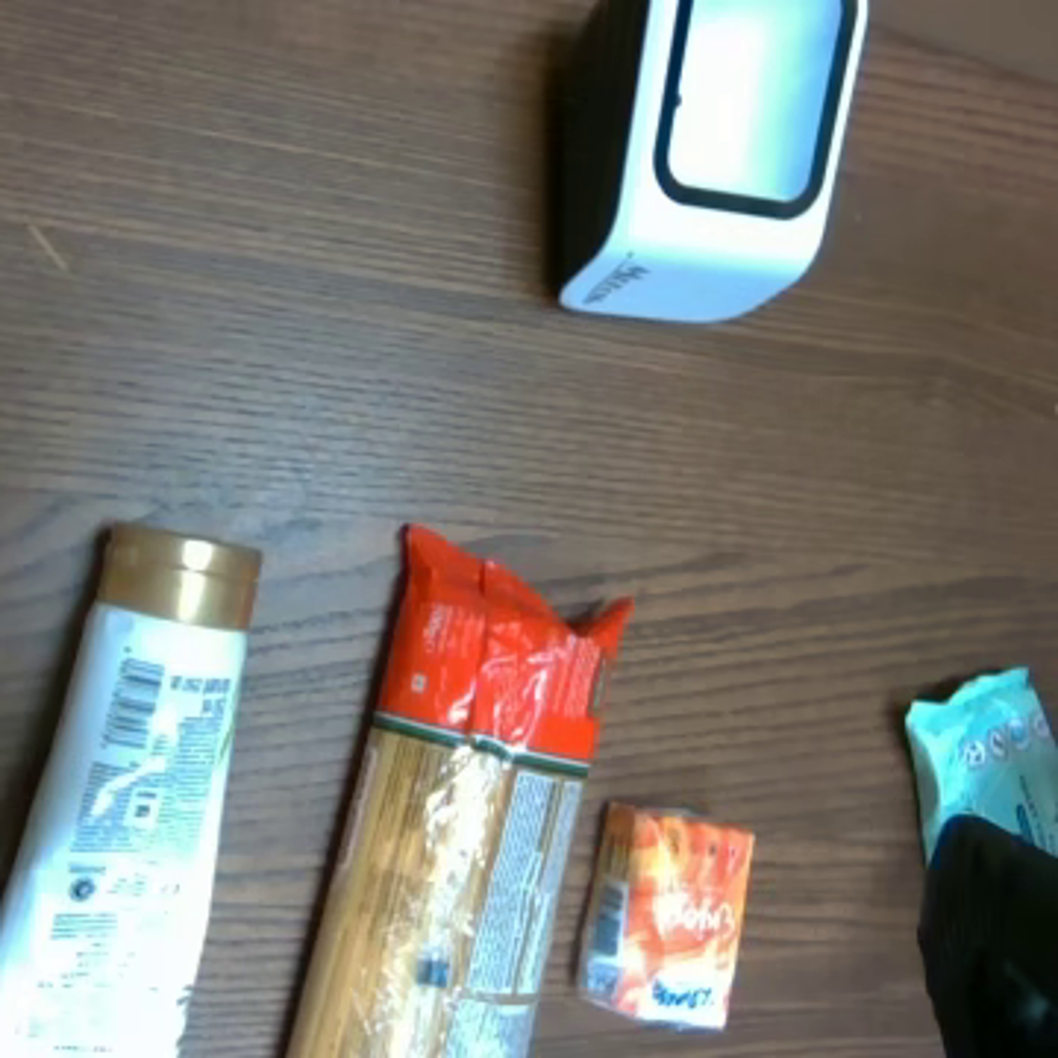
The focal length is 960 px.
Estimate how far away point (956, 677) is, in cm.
45.0
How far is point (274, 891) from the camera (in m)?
0.334
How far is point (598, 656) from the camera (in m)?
0.344
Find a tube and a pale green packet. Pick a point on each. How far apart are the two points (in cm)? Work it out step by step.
Tube: pixel (89, 971), depth ≈ 28.5 cm
Pale green packet: pixel (991, 768), depth ≈ 44.2 cm
Gap in the image plane ≈ 37.0 cm
Depth gap = 44.2 - 28.5 = 15.7 cm
Total distance = √(gap in the image plane² + depth gap²) = √(37.0² + 15.7²) = 40.2 cm
